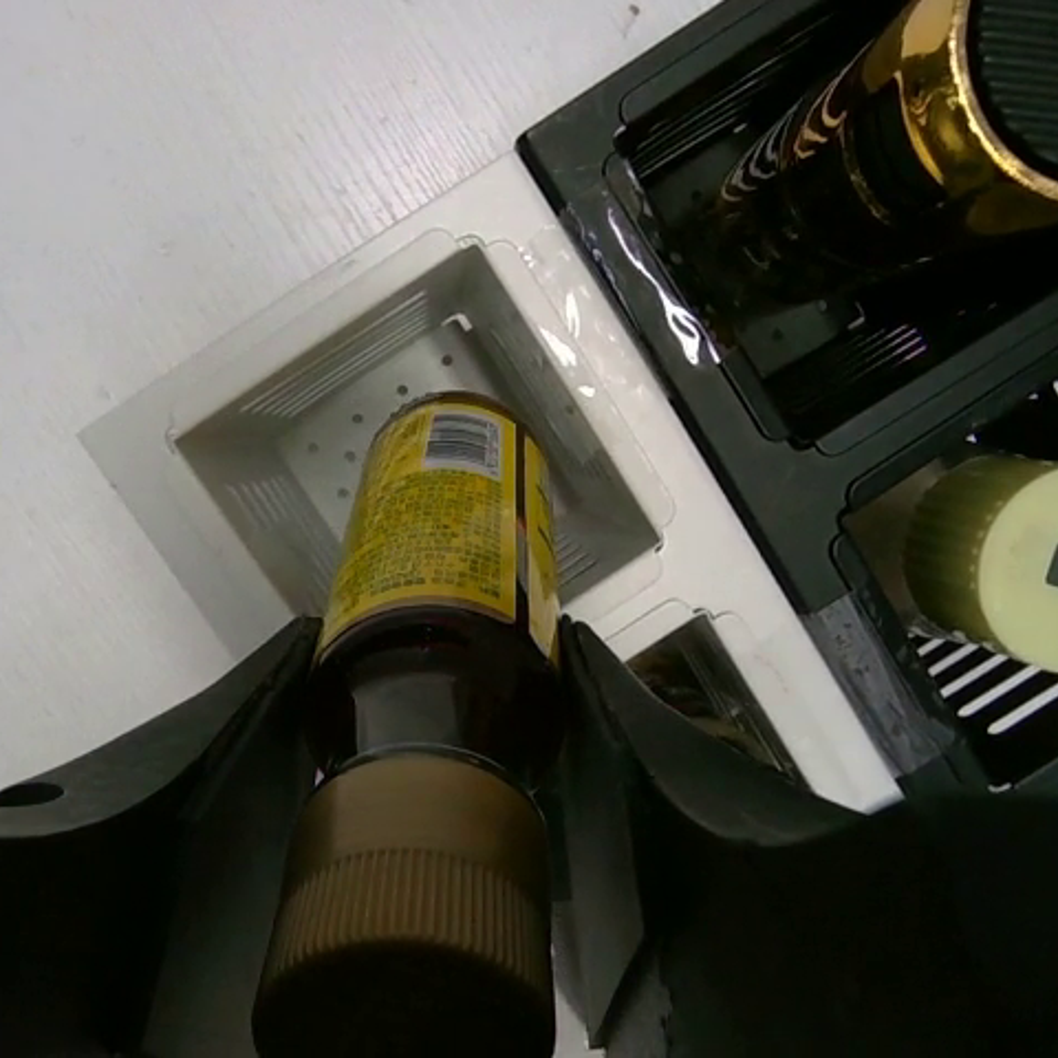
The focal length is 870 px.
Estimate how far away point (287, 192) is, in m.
0.294
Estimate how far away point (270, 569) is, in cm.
18.8
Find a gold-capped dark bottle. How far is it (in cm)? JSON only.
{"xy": [920, 100], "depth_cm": 12.1}
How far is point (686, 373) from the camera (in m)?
0.179
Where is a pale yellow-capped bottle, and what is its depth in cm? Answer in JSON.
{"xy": [1041, 563], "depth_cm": 18.5}
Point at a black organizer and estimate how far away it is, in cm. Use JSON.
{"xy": [810, 422], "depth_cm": 18.7}
